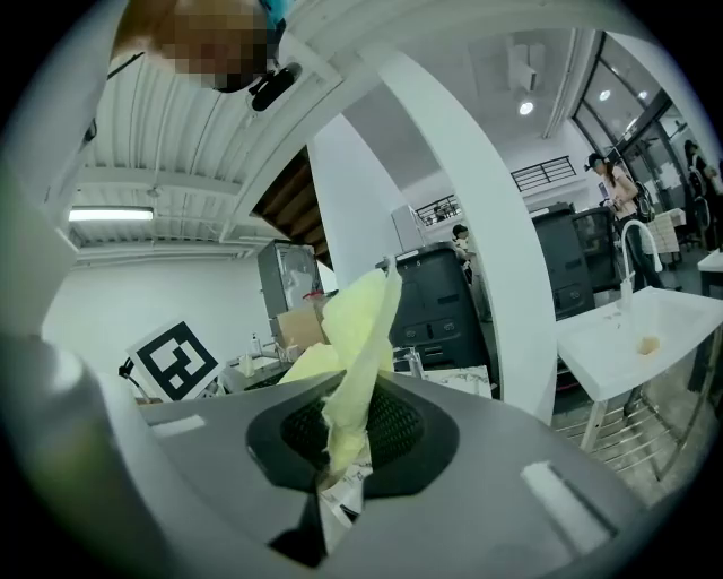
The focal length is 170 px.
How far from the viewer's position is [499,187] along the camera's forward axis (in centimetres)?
44.2

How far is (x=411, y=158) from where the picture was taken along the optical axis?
4.472 meters

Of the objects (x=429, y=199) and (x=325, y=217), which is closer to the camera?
(x=325, y=217)

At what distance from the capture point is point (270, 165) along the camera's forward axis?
4.673 ft

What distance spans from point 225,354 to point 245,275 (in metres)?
1.593

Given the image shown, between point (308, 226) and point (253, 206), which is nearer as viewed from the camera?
point (253, 206)

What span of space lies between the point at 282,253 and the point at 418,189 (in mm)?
5563

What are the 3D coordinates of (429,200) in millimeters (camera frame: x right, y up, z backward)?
(2461, 2994, -5397)

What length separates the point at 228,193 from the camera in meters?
1.620

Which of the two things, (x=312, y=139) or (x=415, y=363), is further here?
(x=312, y=139)

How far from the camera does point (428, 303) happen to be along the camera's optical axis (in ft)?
3.099

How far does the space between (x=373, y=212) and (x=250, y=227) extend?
227.0cm

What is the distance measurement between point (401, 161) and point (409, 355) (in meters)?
5.841

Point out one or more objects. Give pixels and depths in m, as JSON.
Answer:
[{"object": "cloth", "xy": [355, 338], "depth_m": 0.110}]

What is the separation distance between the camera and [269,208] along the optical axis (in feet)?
7.116

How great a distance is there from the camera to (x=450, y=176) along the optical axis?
1.759ft

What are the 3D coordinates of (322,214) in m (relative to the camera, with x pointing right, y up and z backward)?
(-0.287, 0.545, -1.229)

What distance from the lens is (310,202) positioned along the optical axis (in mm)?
2179
